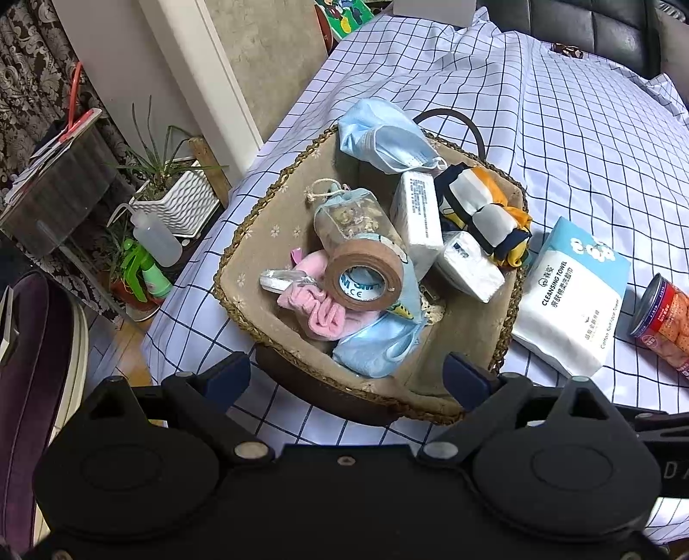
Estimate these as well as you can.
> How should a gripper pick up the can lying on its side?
Grip it firmly around its curved sides so it doesn't roll.
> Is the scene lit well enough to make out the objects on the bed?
Yes, the light is even and bright enough to see the objects clearly.
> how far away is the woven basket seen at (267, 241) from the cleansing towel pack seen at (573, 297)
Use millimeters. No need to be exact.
251 mm.
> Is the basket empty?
No, it holds several items.
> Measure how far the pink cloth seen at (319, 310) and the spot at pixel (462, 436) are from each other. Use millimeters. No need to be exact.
131 mm.
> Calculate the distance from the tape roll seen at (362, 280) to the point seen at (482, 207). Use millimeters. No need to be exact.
113 mm.
